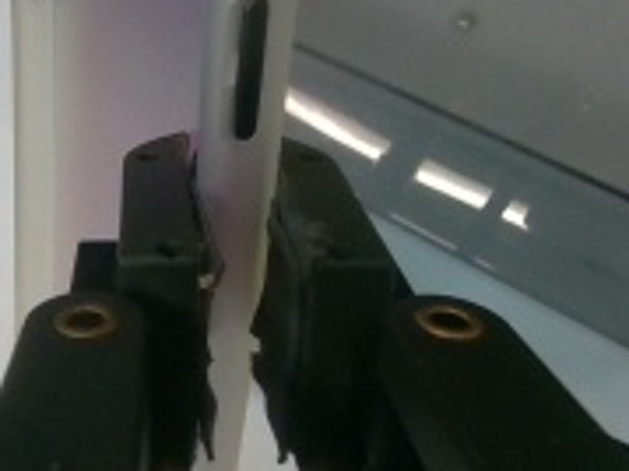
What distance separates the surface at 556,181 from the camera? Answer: around 276 mm
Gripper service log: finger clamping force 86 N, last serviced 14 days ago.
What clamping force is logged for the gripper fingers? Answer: 86 N
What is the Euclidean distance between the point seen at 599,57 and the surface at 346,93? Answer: around 87 mm
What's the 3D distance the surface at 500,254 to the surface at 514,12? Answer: around 94 mm
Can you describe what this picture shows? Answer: Two black gripper fingers, with worn, ragged inner edges, are closed around a pale, upright piece that has a dark slot near its top. Behind them on the right is a smooth grey surface with bright reflections and a pale blue area below it. The left side is whitish with a faint pink tint.
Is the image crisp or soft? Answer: Soft and somewhat blurry.
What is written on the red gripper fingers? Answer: The fingers are black, and no writing is visible on them.
